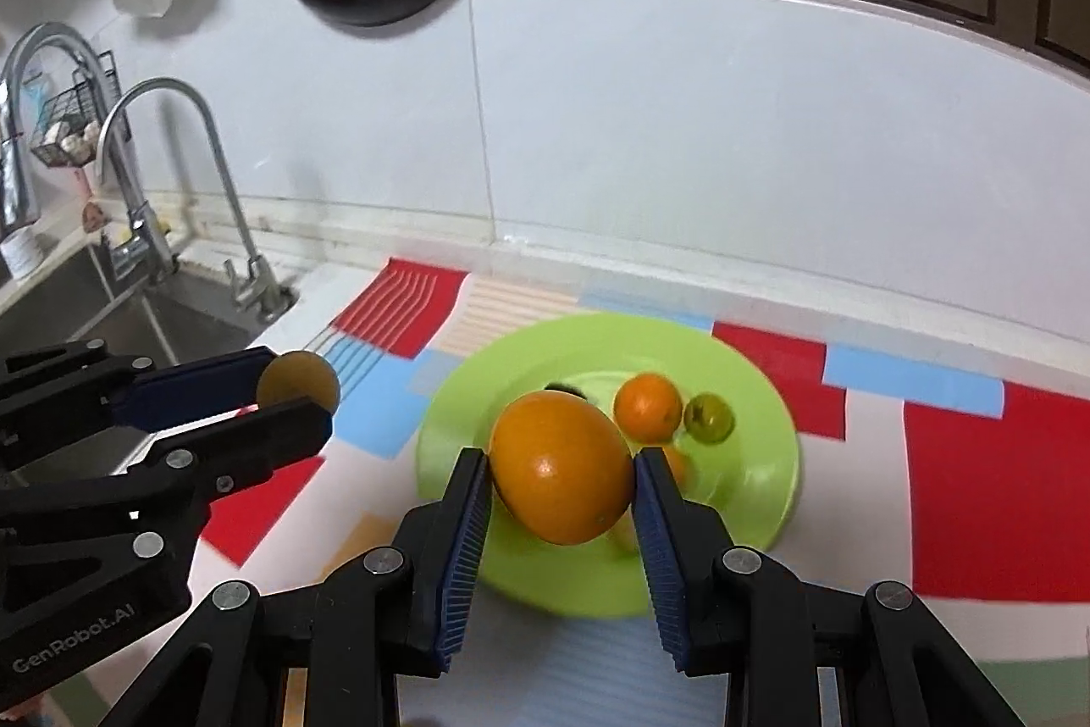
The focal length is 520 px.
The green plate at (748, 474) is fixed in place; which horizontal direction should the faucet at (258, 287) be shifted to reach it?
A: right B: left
A: right
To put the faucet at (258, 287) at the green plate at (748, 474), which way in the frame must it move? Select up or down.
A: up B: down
B: down
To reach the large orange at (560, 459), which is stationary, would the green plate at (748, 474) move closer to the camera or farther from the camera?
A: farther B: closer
B: closer
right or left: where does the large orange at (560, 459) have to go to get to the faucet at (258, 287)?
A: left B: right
A: left
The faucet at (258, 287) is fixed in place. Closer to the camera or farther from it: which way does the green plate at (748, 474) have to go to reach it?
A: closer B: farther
B: farther
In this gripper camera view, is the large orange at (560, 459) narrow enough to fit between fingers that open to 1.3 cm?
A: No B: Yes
A: No
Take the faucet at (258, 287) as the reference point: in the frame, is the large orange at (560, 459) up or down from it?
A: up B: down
B: down
